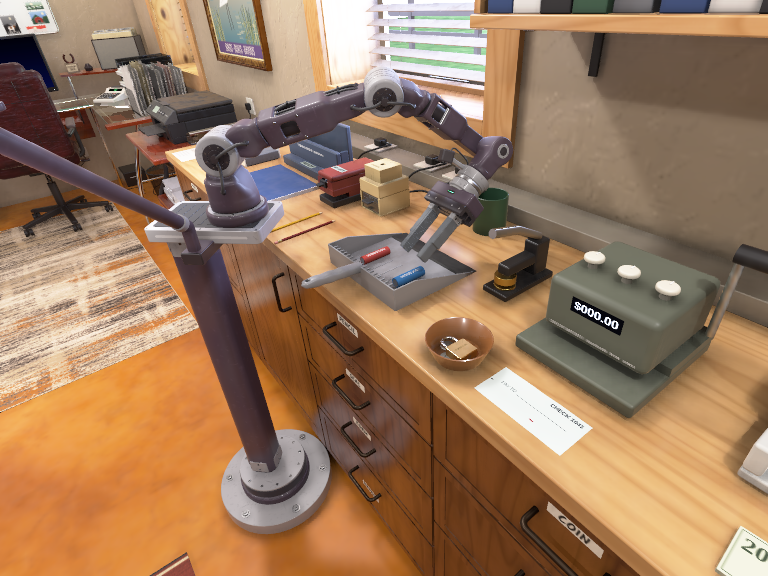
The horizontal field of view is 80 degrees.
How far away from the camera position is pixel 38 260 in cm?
302.1

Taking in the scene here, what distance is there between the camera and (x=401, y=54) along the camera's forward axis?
1.657m

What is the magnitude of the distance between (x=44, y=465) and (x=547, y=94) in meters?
2.038

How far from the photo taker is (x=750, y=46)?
719mm

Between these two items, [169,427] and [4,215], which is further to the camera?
[4,215]

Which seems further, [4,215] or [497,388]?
[4,215]

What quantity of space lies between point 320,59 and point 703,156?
4.503 feet

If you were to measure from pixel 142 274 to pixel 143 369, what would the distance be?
0.923 metres

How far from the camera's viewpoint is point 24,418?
1863 millimetres

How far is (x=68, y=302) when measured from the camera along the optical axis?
2.566m

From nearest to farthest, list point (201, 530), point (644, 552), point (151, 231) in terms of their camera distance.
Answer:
point (644, 552) → point (151, 231) → point (201, 530)

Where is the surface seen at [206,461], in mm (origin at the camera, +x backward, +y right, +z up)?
(-1633, -634, -620)

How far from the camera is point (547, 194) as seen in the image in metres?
1.138

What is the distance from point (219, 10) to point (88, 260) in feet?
5.773

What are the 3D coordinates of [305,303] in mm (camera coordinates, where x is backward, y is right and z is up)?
(-1149, -197, -39)

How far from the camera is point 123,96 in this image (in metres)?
3.584

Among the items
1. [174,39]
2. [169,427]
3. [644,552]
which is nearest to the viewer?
[644,552]

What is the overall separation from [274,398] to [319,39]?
139.4 centimetres

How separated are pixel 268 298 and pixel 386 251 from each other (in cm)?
56.9

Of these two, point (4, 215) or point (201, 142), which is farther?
point (4, 215)

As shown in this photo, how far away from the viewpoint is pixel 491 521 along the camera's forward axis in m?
0.759

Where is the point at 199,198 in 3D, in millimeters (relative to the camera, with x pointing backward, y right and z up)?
(-1705, -688, 334)

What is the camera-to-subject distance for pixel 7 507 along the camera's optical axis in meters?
1.533
